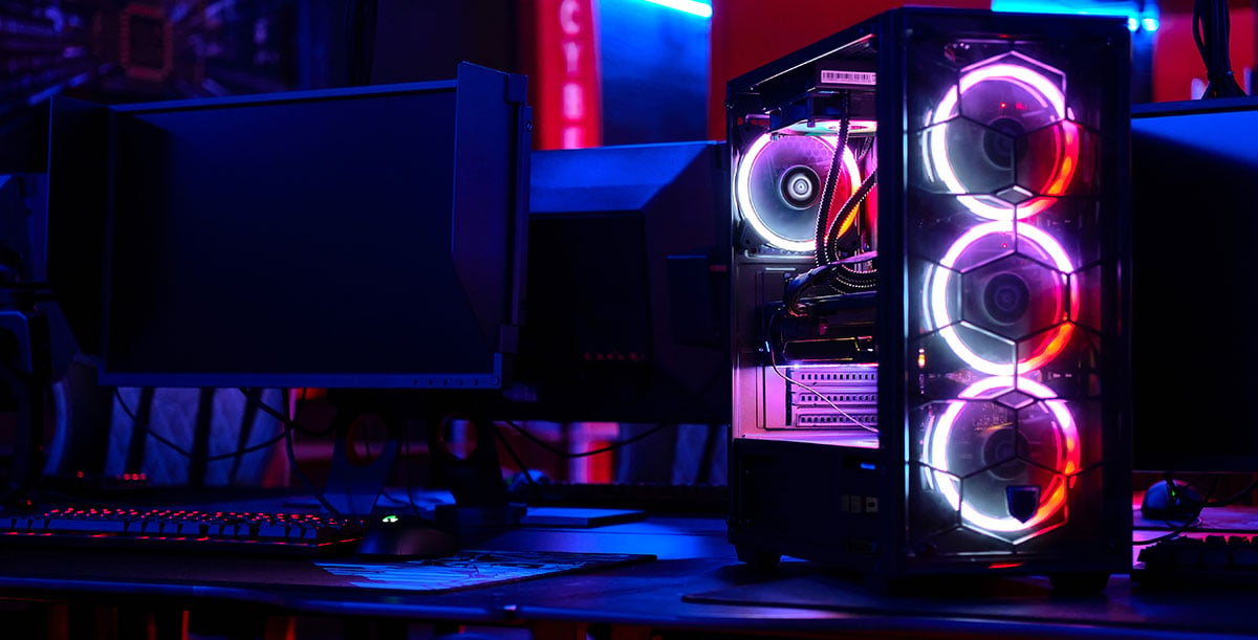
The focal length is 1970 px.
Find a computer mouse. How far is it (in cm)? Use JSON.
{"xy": [405, 538], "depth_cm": 174.9}
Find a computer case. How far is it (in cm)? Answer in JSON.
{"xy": [932, 300], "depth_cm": 151.1}
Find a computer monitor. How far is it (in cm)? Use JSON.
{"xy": [298, 234], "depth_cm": 211.6}
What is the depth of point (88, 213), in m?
2.158
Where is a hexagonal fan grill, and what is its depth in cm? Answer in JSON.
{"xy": [1004, 296], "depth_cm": 152.6}
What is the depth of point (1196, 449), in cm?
168.3
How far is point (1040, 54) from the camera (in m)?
1.549
